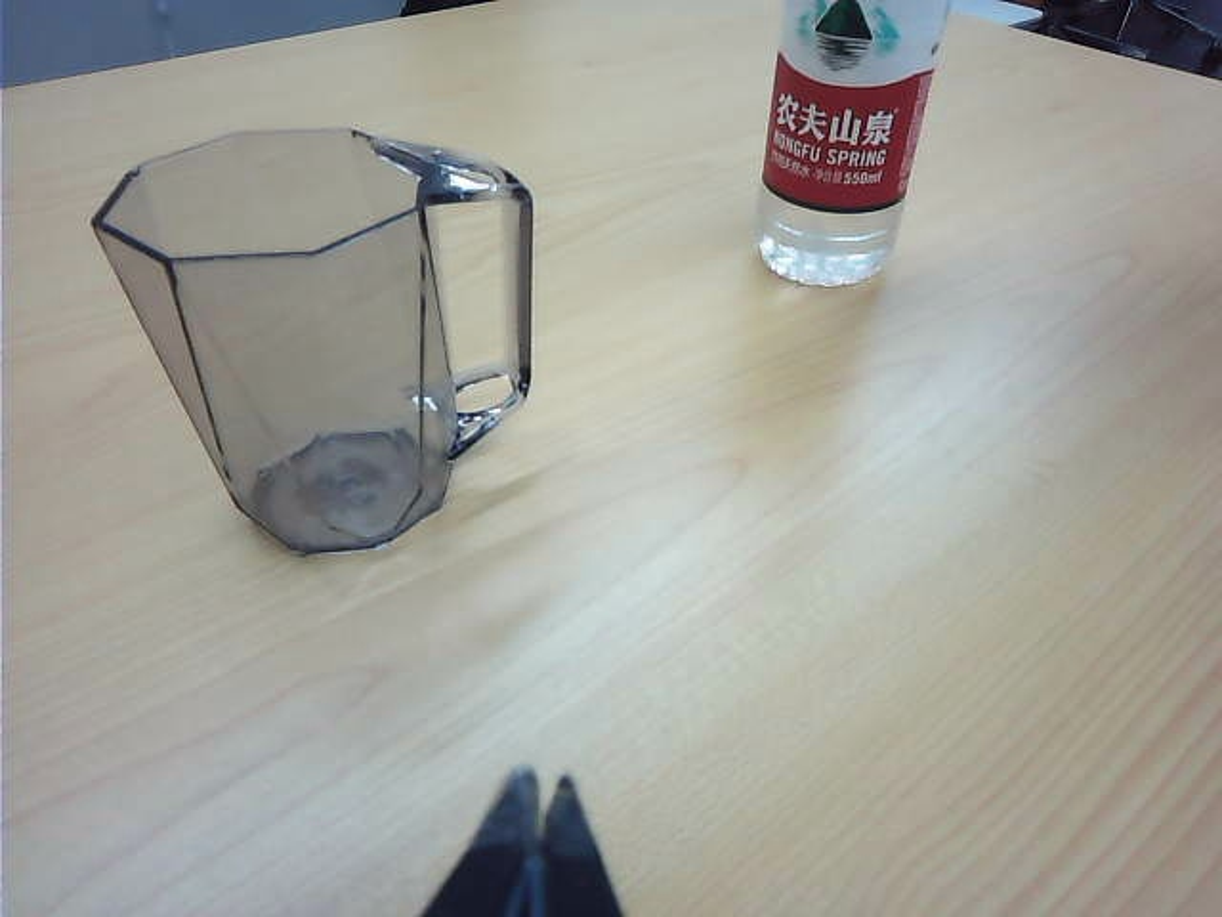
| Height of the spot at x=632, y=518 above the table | 0.0 inches |
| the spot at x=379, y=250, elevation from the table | 3.8 inches |
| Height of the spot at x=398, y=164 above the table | 3.9 inches |
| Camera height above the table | 7.7 inches |
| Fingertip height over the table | 4.1 inches |
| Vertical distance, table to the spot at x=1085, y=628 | 0.0 inches |
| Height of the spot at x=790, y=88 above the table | 3.1 inches |
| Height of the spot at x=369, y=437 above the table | 1.7 inches |
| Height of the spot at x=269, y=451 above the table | 1.6 inches |
